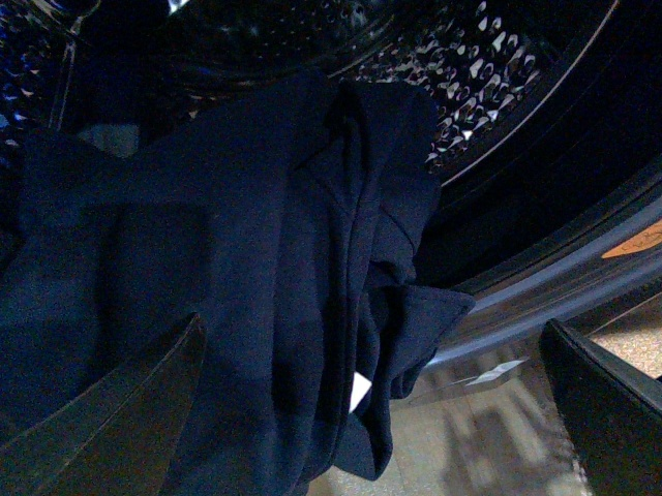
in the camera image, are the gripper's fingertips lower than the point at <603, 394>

No.

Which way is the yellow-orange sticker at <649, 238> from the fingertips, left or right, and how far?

Something like 17.3 cm right.

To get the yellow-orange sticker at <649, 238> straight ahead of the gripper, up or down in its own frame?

You'd move down.

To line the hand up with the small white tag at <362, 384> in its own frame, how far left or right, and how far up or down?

It's 0.7 cm right and 10.3 cm down in the gripper's frame.

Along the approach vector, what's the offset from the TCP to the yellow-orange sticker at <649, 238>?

Approximately 12.9 cm.

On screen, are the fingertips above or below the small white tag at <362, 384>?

The fingertips appear above the small white tag at <362, 384> in the camera image.

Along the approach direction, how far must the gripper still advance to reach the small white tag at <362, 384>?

7.7 cm forward.

